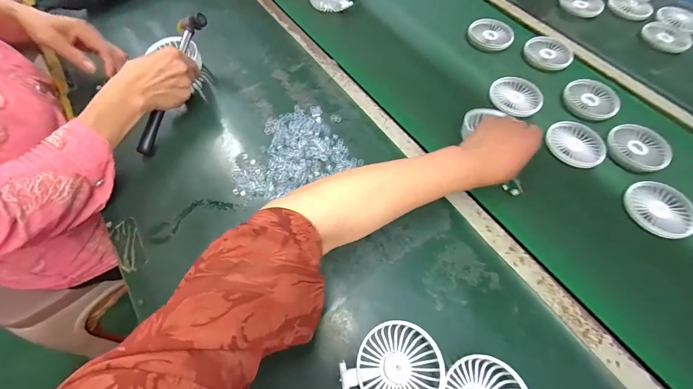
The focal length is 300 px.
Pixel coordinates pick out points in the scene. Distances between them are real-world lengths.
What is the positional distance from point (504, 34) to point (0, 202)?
2.655 feet

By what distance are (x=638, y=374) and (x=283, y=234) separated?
0.42m

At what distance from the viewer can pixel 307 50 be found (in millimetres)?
578

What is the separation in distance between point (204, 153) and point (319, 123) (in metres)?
0.18

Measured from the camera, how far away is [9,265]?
1.500 ft

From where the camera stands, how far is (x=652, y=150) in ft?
1.59

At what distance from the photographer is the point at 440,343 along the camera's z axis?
1.142ft

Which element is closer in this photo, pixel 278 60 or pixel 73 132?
pixel 73 132

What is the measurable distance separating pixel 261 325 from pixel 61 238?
1.547 ft

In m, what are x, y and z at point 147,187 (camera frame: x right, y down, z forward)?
(-0.289, -0.010, 0.440)

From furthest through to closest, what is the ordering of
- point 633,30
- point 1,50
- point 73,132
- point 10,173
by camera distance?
1. point 633,30
2. point 1,50
3. point 73,132
4. point 10,173

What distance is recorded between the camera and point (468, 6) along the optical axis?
699 millimetres

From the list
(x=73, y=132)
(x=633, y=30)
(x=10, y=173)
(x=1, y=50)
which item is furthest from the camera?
(x=633, y=30)

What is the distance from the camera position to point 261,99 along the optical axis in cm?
51.9

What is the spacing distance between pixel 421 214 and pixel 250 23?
1.694 feet

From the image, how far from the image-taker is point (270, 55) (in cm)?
56.8

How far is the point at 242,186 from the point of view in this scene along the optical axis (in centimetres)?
43.8

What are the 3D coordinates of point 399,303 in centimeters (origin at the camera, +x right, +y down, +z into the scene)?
(6.5, 13.3, 37.0)

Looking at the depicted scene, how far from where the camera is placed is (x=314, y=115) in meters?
0.50

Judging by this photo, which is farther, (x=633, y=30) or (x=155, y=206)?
(x=633, y=30)

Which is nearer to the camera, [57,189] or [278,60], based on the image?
[57,189]

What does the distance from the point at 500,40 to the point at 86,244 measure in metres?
0.84

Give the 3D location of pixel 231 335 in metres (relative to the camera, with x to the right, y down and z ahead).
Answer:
(-0.069, 0.085, 0.181)
